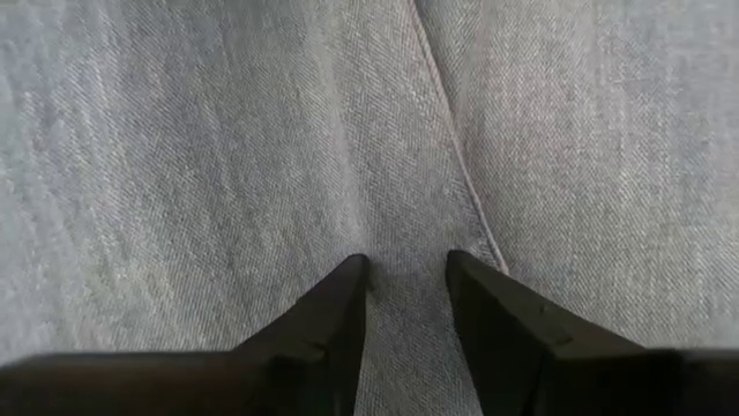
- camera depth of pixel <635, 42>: 10 centimetres
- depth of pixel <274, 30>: 11 centimetres
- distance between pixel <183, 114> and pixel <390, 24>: 7 centimetres
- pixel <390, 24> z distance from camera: 10 centimetres
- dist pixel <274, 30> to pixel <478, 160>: 7 centimetres
